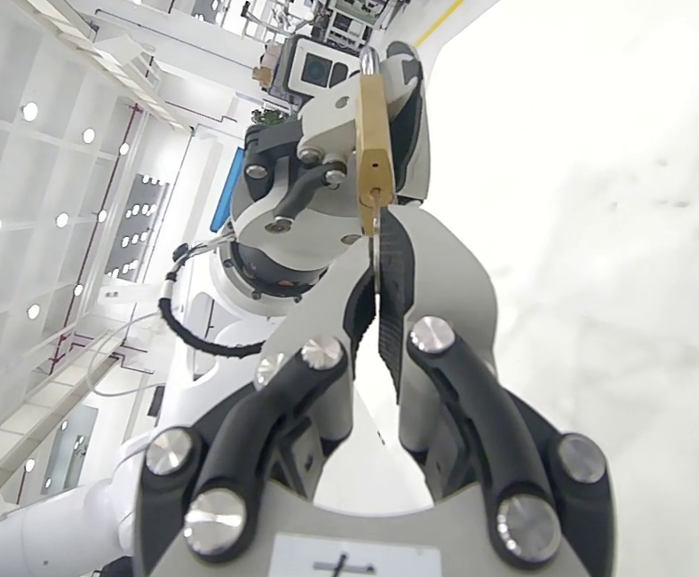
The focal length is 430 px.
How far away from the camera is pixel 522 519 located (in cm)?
6.3

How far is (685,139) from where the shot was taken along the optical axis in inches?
8.77

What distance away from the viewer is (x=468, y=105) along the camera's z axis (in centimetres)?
51.5

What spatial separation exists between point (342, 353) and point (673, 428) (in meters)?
0.207

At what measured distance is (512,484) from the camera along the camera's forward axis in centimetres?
6.7

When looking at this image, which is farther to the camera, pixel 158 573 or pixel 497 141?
pixel 497 141

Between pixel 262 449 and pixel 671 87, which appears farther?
pixel 671 87

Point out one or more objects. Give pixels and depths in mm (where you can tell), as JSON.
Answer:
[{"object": "lock", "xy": [374, 134], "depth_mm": 128}, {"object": "key", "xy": [374, 234]}]

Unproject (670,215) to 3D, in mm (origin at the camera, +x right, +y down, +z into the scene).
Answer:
(181, -40, 226)

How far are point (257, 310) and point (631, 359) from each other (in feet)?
0.732

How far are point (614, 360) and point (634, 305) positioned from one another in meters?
0.034

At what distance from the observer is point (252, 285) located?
263 mm

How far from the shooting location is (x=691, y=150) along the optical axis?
0.219 metres

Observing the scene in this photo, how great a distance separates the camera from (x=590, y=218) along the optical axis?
0.284m

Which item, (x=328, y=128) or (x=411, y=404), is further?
(x=328, y=128)

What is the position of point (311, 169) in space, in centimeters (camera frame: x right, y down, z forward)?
(-1.4, -4.7, 16.5)

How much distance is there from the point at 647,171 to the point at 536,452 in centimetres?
25.1

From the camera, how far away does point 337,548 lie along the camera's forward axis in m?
0.066
